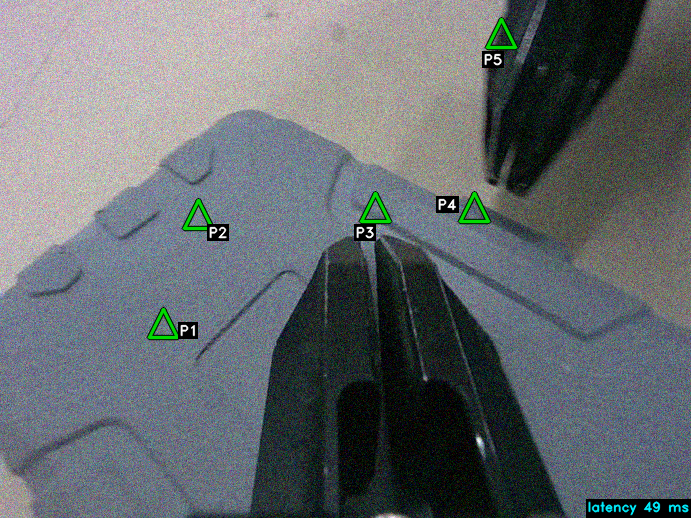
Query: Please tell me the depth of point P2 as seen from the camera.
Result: 0.116 m
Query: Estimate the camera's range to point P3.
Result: 0.114 m
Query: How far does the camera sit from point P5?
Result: 0.112 m
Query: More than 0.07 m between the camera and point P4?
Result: yes
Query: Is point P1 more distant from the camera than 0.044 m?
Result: yes
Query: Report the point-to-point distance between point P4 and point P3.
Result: 0.029 m
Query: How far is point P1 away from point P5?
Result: 0.116 m
